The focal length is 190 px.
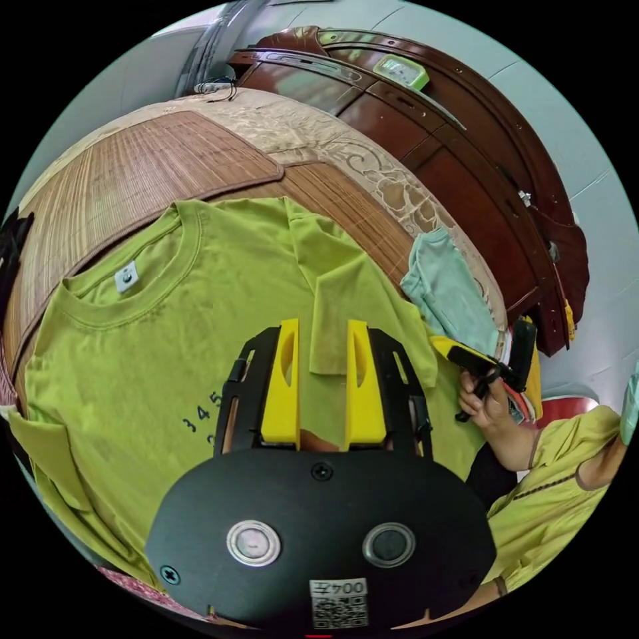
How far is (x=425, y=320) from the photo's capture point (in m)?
0.424

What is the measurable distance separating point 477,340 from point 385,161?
30.10 inches

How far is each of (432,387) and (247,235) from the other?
0.492 meters

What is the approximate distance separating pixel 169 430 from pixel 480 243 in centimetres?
111.5

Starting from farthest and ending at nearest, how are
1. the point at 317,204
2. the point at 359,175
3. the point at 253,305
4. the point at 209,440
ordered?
the point at 359,175
the point at 317,204
the point at 253,305
the point at 209,440

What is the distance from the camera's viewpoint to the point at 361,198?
0.518m

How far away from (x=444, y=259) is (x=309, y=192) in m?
0.505

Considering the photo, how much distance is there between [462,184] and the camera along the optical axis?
1.706 feet

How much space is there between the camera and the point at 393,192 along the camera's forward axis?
0.569m

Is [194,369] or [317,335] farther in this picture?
[317,335]

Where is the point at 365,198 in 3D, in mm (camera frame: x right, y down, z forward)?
(138, -423, 531)

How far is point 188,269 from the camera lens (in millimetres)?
232

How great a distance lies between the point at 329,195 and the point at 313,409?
53.0 centimetres

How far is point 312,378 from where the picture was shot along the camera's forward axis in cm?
27.3

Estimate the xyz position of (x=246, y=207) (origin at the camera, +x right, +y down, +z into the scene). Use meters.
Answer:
(-0.149, -0.229, 0.304)

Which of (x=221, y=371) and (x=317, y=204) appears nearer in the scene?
(x=221, y=371)

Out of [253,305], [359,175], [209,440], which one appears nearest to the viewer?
[209,440]

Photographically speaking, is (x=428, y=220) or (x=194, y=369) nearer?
(x=194, y=369)

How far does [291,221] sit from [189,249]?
0.193 m

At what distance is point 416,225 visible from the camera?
579 mm

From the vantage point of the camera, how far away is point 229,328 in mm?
242

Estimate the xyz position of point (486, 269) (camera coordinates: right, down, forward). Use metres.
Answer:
(0.702, -0.237, 0.599)

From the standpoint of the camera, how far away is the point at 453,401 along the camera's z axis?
15.34 inches
